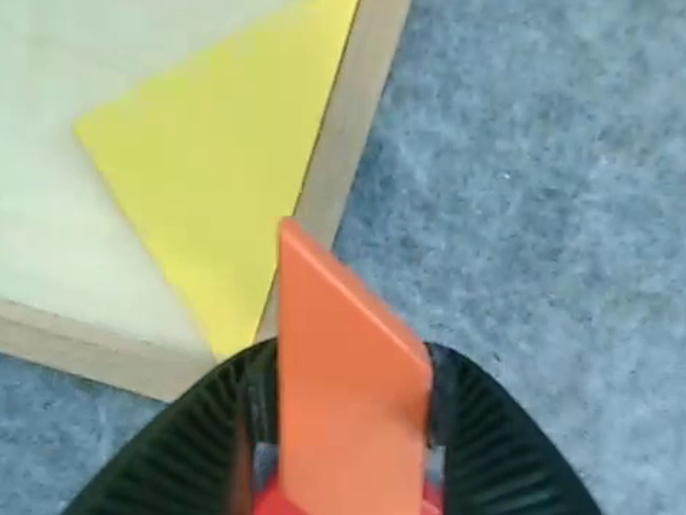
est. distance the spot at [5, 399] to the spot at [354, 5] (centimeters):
13.9
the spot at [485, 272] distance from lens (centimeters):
16.4
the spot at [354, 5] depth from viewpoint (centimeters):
14.4
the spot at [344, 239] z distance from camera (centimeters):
16.3
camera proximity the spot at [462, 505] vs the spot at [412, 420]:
spot at [462, 505]
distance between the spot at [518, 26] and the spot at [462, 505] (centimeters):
10.6
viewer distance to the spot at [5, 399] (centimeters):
18.1
